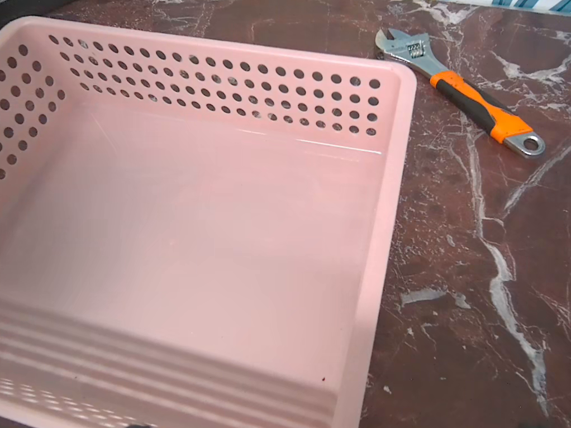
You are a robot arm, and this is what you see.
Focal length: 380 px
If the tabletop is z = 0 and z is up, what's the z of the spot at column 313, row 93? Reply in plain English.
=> Measured up from the tabletop, the spot at column 313, row 93 is at 5.4 cm.
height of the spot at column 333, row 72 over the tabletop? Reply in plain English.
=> The spot at column 333, row 72 is 7.5 cm above the tabletop.
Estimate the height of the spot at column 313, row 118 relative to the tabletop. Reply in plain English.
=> The spot at column 313, row 118 is 3.0 cm above the tabletop.
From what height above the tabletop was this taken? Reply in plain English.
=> The lens's height over the tabletop is 26.6 cm.
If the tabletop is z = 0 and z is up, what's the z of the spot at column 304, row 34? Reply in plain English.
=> Measured up from the tabletop, the spot at column 304, row 34 is at 0.0 cm.
